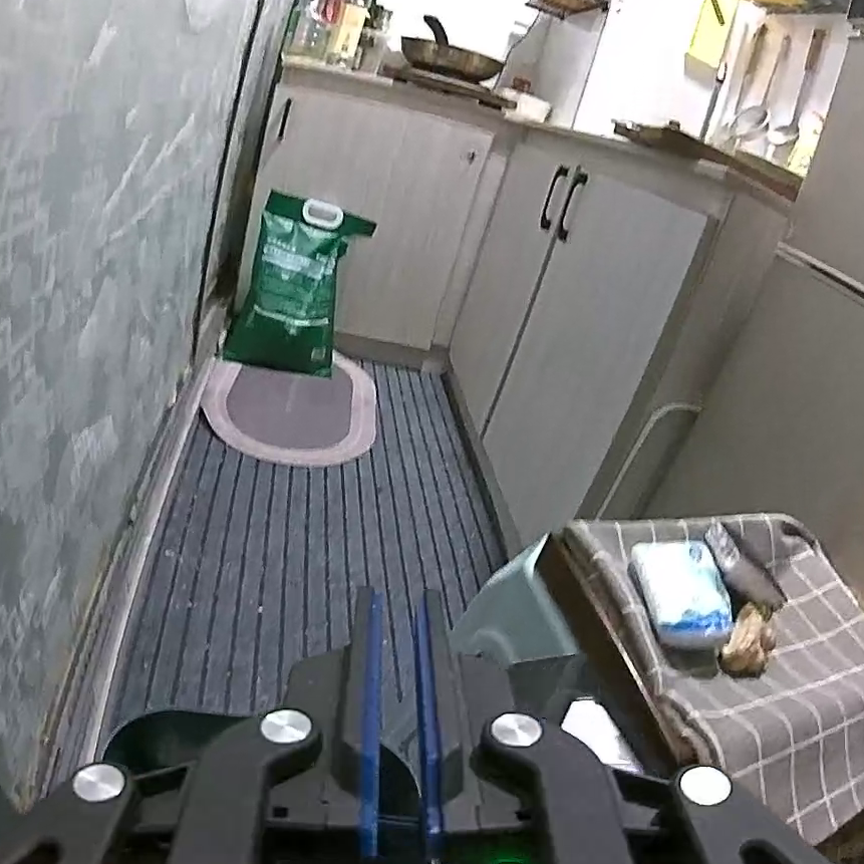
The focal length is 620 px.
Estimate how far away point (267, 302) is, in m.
1.40
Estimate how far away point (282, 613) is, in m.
0.86
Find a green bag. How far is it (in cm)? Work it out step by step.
Position in the image: (282, 327)
Edges: (277, 367), (324, 202)
Size in pixels = √((324 − 277)² + (367 − 202)²) = 172 px
Actual size ≈ 41.8 cm
Depth = focal length × actual size ÷ size in pixels = 620 × 41.8 ÷ 172 = 150.7 cm
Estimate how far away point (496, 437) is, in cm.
121.7
